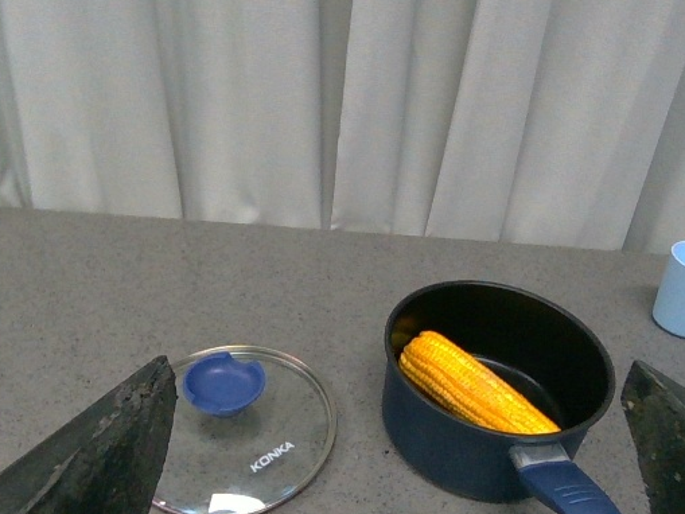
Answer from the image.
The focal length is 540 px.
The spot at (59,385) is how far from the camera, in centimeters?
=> 45.7 centimeters.
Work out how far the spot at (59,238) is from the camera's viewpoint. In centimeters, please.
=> 66.2 centimeters.
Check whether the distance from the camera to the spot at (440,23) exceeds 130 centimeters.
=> No.
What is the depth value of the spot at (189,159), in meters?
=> 0.688 meters.
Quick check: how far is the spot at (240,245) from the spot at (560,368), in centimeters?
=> 39.7 centimeters.
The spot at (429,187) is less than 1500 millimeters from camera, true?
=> Yes.
